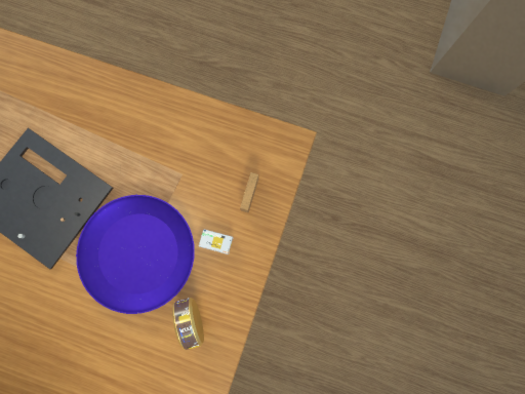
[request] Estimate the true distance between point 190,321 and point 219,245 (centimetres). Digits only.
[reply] 15
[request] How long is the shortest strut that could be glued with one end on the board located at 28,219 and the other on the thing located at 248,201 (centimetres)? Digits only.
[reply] 25
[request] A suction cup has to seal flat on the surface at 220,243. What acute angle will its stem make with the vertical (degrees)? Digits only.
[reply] 0
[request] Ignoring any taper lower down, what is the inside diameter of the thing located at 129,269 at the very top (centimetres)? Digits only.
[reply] 21
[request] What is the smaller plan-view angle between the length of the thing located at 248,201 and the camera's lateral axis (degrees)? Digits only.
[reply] 74
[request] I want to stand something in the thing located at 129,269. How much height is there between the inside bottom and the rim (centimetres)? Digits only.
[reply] 2
